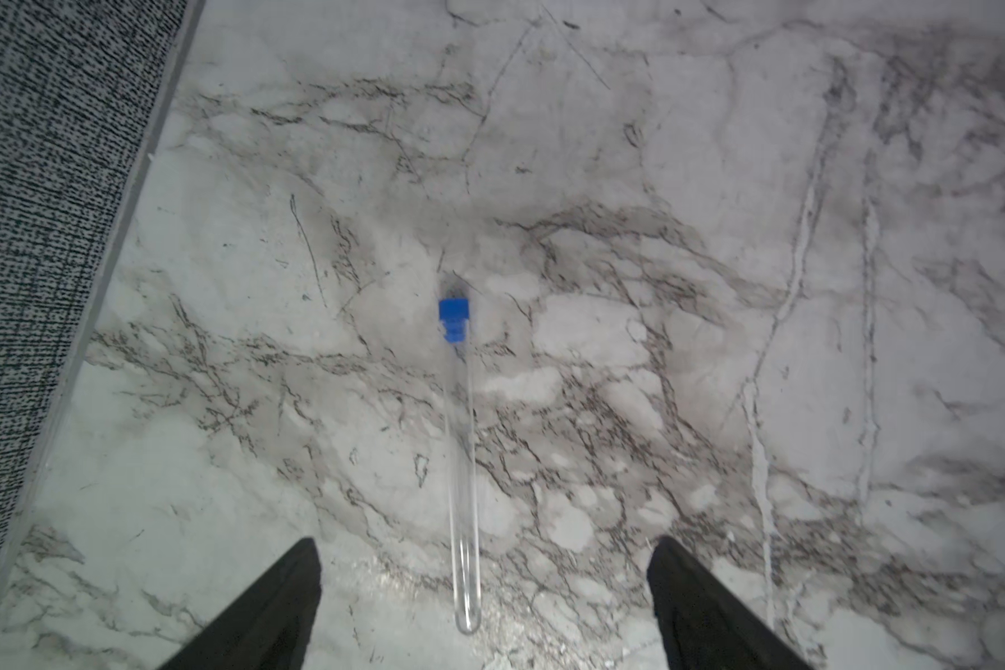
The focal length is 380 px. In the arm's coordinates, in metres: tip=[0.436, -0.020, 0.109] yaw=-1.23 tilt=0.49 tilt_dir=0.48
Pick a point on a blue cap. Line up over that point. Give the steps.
Blue cap: pixel (452, 307)
Spot straight below the gripper: (492, 453)
Gap right in the image ≈ -0.019 m
Gap up in the image ≈ 0.070 m
Image right, in the arm's axes = (cos(yaw), sin(yaw)) = (cos(-1.23), sin(-1.23)) = (0.334, -0.942)
Image up, in the arm's axes = (-sin(yaw), cos(yaw)) = (0.942, 0.334)
Move = gap right × image right + gap up × image up = -0.019 × (0.334, -0.942) + 0.070 × (0.942, 0.334) = (0.060, 0.041) m
Goal = tip + move = (0.436, -0.020) + (0.060, 0.041) = (0.496, 0.021) m
Distance to move = √(0.060² + 0.041²) = 0.073 m
Lined up to begin with (within 0.02 m)? 0.073 ≥ 0.02, so no
